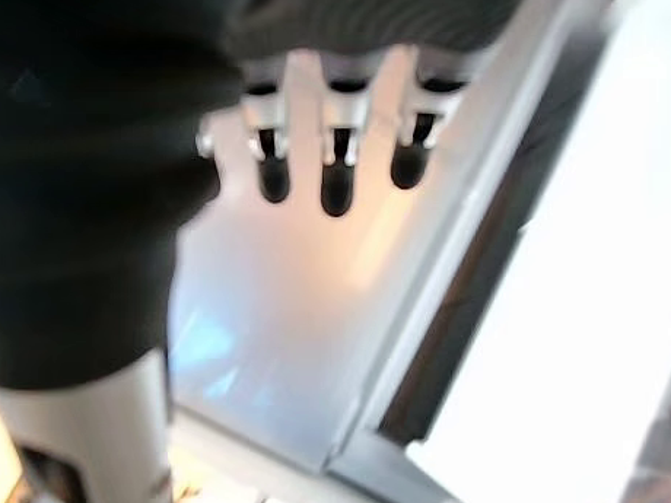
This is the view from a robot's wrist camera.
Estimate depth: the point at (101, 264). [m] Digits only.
0.058
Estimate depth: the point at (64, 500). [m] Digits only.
0.085
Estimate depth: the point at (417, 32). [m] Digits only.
0.080
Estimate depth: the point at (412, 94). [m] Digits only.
0.149
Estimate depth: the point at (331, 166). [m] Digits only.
0.190
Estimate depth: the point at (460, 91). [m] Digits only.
0.143
